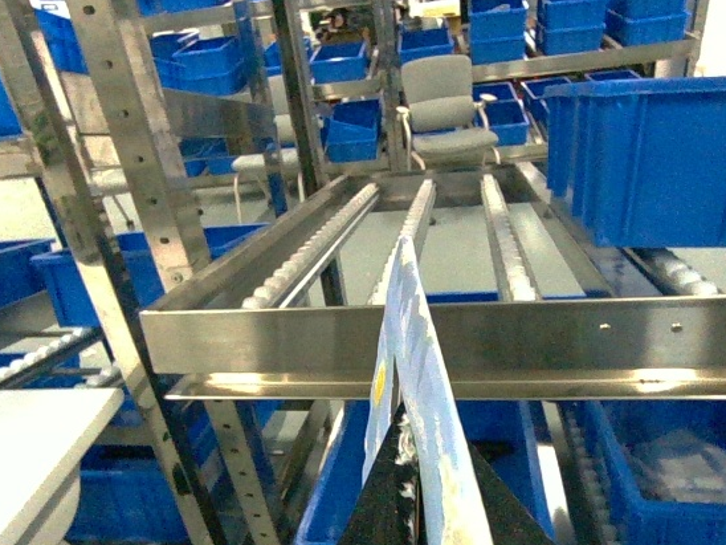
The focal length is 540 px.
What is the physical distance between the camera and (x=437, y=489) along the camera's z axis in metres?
0.076

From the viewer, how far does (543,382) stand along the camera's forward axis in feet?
1.639

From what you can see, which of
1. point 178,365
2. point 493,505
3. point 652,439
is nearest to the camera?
point 493,505

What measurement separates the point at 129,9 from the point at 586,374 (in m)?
0.587

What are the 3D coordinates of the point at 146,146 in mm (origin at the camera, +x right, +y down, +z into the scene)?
(-243, -141, 605)

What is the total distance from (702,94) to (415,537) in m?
0.592

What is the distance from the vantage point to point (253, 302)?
61.2 cm

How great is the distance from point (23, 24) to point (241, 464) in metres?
0.639

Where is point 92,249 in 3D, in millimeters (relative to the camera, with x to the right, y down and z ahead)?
(-329, -27, 648)

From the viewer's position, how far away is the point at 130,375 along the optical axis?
73.5 centimetres

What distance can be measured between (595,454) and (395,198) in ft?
2.468

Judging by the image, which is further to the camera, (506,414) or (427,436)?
(506,414)

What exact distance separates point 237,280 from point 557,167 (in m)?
0.499

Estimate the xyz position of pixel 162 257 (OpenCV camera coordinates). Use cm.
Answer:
(-25.1, -1.8, 66.9)

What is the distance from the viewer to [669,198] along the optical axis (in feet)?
1.853

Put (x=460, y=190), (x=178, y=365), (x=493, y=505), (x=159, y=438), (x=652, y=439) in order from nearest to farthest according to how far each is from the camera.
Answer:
(x=493, y=505) → (x=178, y=365) → (x=159, y=438) → (x=652, y=439) → (x=460, y=190)

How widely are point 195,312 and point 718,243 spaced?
0.561m

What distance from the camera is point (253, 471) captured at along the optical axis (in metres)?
0.831

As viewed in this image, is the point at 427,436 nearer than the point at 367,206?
Yes

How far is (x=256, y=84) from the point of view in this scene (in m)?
1.180

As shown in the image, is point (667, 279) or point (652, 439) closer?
point (667, 279)

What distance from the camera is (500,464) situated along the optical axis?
1.083m

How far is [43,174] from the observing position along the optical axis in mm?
610
